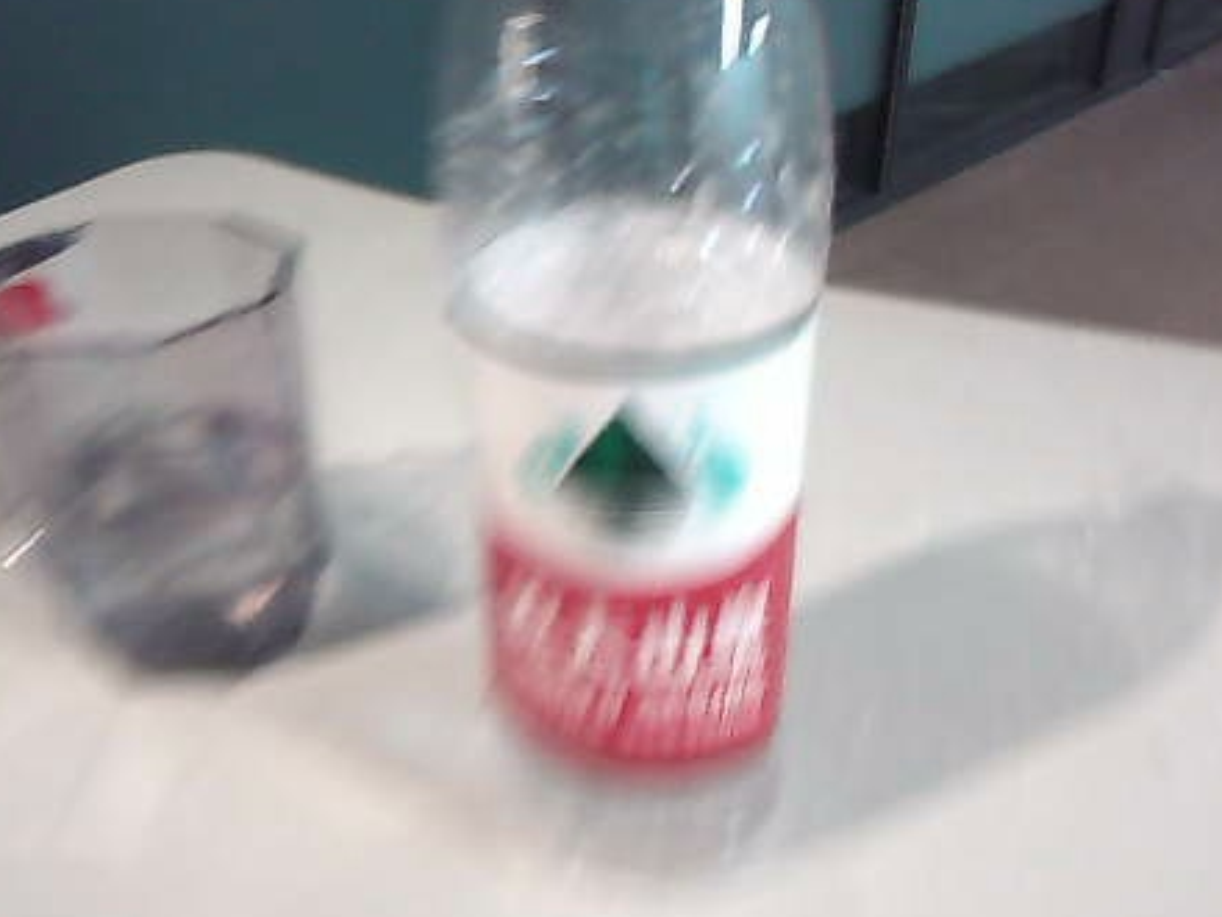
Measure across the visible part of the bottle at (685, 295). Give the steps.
True size ≈ 5.7 cm
Opposite edges: (451, 295), (817, 295)
Apparent size = 817 - 451 = 366 px
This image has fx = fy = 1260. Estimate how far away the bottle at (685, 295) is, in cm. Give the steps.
Distance = focal length * true size / apparent size = 1260 * 5.7 / 366 = 19.6 cm
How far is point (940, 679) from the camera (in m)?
0.315
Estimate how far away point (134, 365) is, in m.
0.269
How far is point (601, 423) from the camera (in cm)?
19.7
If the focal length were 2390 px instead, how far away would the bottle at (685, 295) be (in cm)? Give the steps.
Distance = focal length * true size / apparent size = 2390 * 5.7 / 366 = 37.2 cm
